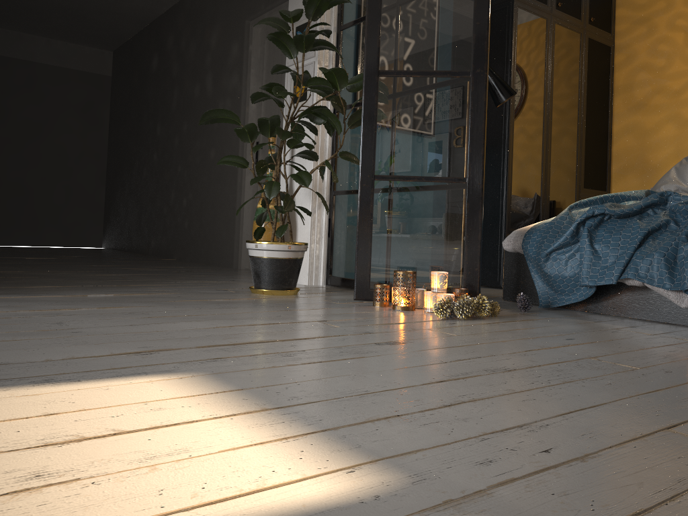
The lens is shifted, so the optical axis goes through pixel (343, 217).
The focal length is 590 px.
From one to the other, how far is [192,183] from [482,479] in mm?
5807

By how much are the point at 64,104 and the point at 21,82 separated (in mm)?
615

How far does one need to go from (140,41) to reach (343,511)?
8.25 m

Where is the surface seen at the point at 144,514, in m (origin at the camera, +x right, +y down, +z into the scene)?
(-0.24, 0.36, 0.72)

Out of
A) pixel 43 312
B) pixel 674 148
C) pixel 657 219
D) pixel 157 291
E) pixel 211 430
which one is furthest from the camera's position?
pixel 674 148

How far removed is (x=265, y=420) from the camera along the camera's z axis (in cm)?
110

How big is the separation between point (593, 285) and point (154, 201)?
565 centimetres

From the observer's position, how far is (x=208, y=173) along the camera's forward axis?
6.02 m

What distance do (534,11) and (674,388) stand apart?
375 cm

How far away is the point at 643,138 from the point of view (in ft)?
16.6

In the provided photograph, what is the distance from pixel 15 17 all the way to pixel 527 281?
748 cm

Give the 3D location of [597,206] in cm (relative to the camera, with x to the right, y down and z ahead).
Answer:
(129, -5, 303)

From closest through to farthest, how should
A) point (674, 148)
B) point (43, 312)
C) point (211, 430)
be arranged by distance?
point (211, 430) → point (43, 312) → point (674, 148)

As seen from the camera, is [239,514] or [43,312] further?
[43,312]

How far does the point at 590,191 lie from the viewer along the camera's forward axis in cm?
507

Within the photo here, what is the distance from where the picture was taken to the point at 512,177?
443 centimetres

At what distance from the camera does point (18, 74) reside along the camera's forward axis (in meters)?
8.33

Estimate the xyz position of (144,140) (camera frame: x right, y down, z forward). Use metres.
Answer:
(-2.57, -0.99, 7.66)

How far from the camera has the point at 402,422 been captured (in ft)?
3.68

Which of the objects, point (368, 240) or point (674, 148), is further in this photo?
point (674, 148)

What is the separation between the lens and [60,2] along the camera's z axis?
7147mm

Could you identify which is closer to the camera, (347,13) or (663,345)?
(663,345)

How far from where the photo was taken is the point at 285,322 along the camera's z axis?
7.56 ft
